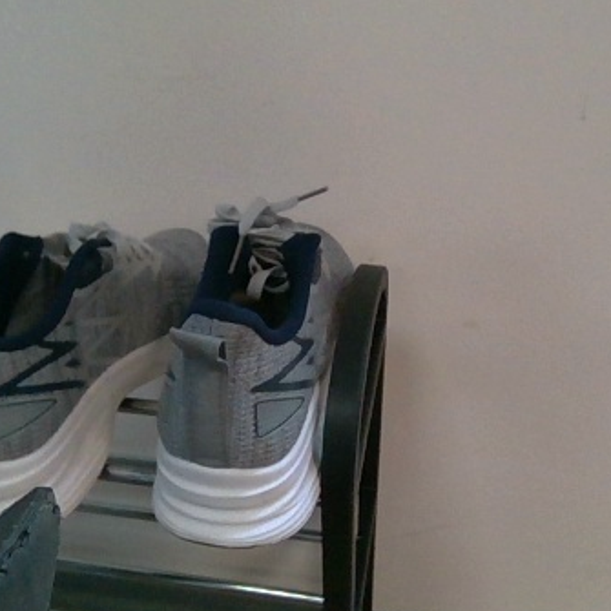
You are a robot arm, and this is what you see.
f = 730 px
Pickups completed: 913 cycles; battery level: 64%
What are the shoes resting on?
A rack with metal bars
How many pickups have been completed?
913 cycles
Is the gripper going to be short of the shoe rack at pixel (347, 509) even after moving 500mm in the direction it points?
no
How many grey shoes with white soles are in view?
Two
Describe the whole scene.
A pair of grey sneakers with navy collars and thick white soles sits on a rack with metal bars and a black end frame. A plain, pale wall fills the background. Part of a dark object shows at the lower left edge.
